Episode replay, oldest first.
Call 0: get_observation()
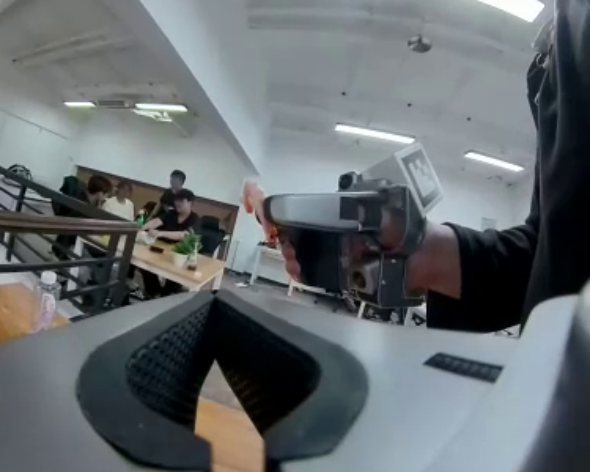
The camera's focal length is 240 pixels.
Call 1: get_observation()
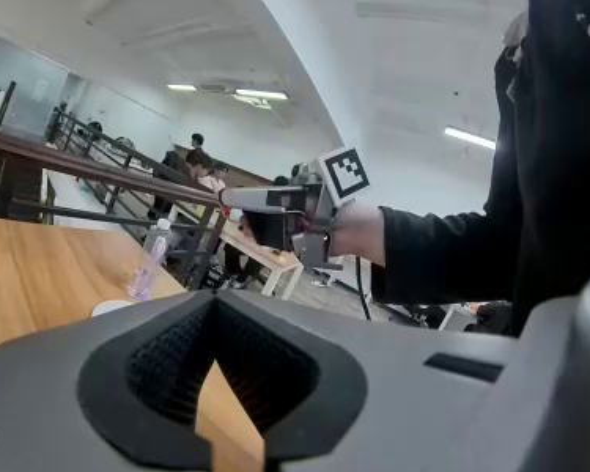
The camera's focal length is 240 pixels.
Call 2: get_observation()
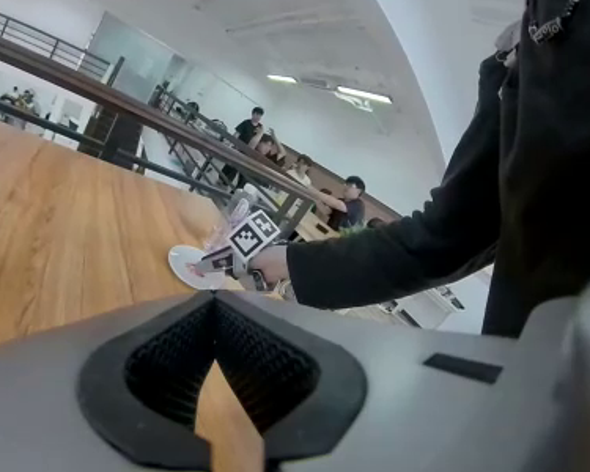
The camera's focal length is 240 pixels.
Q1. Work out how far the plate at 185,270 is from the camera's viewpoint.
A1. It's 0.54 m away.

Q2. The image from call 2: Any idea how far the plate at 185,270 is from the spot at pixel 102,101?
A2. It comes to 0.56 m.

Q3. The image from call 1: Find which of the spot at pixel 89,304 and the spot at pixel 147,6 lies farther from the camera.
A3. Looks like the spot at pixel 147,6.

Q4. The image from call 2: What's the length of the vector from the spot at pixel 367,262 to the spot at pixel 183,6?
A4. 5.43 m or so.

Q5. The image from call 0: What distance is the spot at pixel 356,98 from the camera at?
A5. The camera is 2.66 m from the spot at pixel 356,98.

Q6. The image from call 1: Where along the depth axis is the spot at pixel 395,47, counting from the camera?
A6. Roughly 1.91 m.

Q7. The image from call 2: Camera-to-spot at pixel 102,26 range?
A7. Close to 2.44 m.

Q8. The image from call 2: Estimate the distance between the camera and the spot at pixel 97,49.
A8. That's 2.65 m.

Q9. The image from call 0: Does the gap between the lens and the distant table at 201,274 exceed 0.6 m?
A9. yes

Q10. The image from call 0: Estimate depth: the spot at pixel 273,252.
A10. I'd estimate 3.65 m.

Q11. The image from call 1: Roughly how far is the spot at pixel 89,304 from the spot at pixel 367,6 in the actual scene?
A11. Around 2.49 m.

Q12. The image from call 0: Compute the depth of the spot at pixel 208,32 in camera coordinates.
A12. The camera is 1.02 m from the spot at pixel 208,32.

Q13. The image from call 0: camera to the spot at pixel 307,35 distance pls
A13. I'd estimate 1.77 m.

